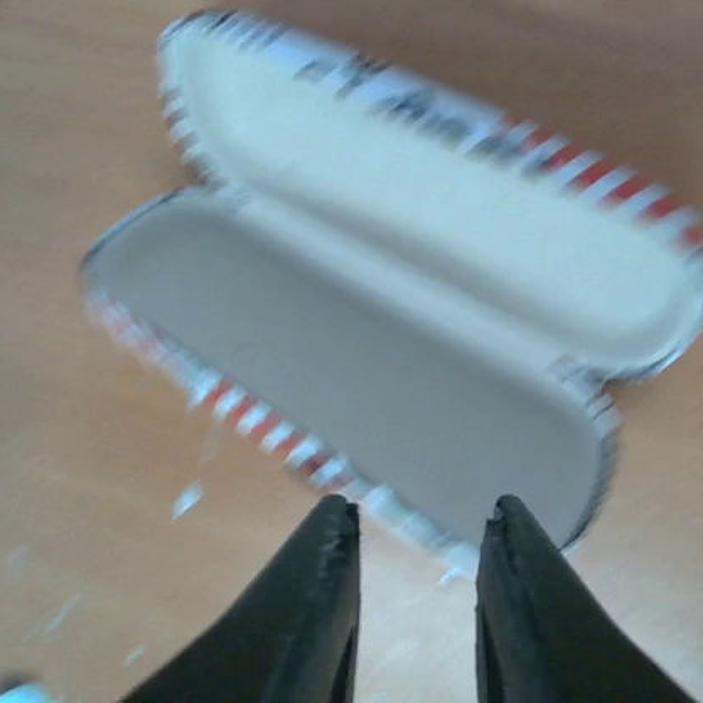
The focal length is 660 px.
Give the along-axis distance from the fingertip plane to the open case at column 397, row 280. It's 10.6 centimeters.
